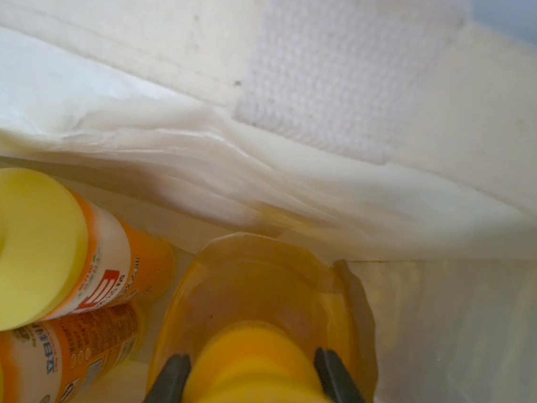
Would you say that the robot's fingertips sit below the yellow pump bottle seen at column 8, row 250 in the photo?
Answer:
yes
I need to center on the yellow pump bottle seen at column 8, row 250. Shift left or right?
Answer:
left
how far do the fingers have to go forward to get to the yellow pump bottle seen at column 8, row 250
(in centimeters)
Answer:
1.6 cm
